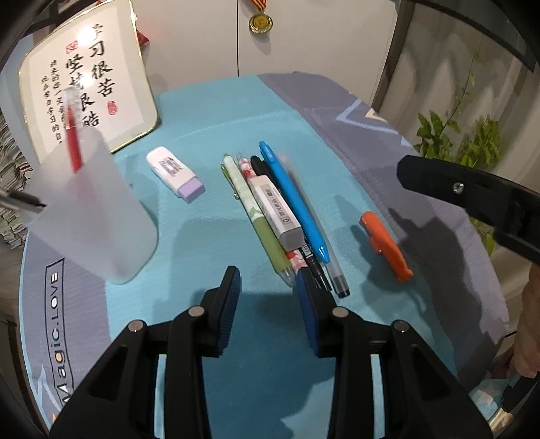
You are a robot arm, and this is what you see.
### Find the distance between the spot at pixel (x=237, y=108) and the camera. Report lengths in centimeters. Roughly is fine. Don't use digits.
twenty-six centimetres

### What's the depth to the spot at pixel (x=328, y=186) in centimeters? Roughly is fine. Don't use digits.
nineteen centimetres

### Estimate the camera's range to the spot at pixel (x=130, y=330). Report lengths in centimeters. Roughly is fine. Don't use digits.
six centimetres

### Give me the difference in range between the spot at pixel (x=414, y=89) and the spot at pixel (x=312, y=124), the first being farther. Report lengths in centimeters. Roughly is fine. Don't use digits.
twenty-nine centimetres

### What's farther from the viewpoint: the spot at pixel (x=190, y=93) or the spot at pixel (x=355, y=89)?
the spot at pixel (x=355, y=89)

